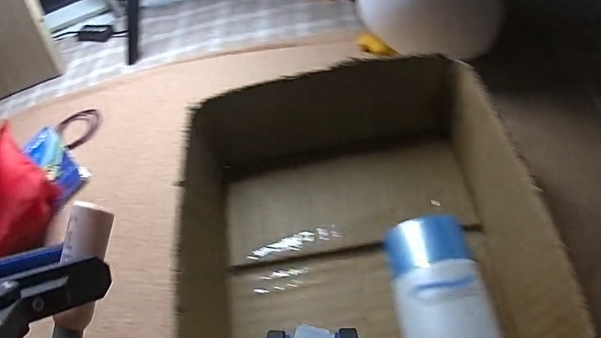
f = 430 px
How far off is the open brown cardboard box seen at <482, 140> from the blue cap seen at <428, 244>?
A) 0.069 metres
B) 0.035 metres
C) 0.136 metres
A) 0.069 metres
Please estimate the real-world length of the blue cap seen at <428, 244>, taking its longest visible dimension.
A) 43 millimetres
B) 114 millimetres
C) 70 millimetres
A) 43 millimetres
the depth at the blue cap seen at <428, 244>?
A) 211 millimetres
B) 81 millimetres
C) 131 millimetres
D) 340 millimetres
A) 211 millimetres
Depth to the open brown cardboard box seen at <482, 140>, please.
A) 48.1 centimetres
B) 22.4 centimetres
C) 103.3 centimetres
B) 22.4 centimetres
